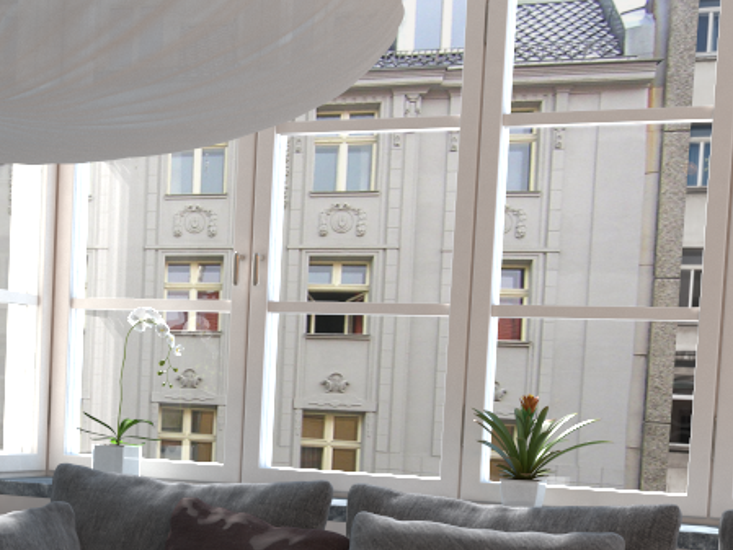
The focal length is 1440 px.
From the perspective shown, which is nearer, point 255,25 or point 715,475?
point 255,25

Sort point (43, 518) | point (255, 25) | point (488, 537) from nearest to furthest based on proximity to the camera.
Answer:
point (255, 25)
point (488, 537)
point (43, 518)

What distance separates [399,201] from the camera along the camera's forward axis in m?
63.4

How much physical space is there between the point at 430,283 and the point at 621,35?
12.3m

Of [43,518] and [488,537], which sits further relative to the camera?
[43,518]

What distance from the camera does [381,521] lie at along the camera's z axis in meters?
3.45

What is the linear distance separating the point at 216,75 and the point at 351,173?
205 feet

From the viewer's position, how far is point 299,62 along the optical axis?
1.95 meters

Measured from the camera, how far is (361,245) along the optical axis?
210ft

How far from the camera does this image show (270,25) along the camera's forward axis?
5.90ft

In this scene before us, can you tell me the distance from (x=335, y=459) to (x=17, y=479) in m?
59.1

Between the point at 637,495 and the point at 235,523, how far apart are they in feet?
3.72

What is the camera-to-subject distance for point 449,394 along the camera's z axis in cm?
416

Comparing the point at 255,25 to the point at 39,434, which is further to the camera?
the point at 39,434

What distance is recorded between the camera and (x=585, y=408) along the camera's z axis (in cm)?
5925

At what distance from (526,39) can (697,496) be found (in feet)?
194

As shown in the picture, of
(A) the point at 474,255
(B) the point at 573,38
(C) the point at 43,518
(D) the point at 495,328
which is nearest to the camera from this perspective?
(C) the point at 43,518

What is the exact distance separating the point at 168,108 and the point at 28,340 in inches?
836

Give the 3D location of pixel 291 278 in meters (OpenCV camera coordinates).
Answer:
(-3.34, 0.16, 64.79)

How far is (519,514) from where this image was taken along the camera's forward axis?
11.4 ft

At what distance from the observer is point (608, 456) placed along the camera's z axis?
58.5 m

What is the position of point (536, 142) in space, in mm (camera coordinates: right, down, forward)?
(6874, -5259, 61362)

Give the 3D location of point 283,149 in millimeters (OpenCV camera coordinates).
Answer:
(-2309, -3391, 40605)
